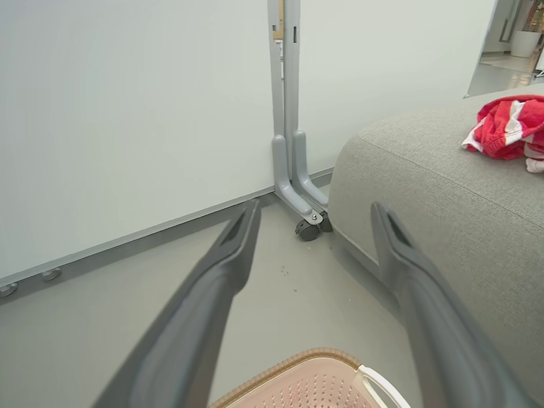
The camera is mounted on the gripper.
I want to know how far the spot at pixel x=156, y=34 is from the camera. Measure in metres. 0.525m.
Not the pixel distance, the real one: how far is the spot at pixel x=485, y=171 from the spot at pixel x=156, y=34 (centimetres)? 60.7cm.
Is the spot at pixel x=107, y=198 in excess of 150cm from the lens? Nope.
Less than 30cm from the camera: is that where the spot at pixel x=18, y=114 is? Nope.
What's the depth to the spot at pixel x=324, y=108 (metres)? 0.797m.
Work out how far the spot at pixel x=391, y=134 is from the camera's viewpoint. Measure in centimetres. 49.0cm.
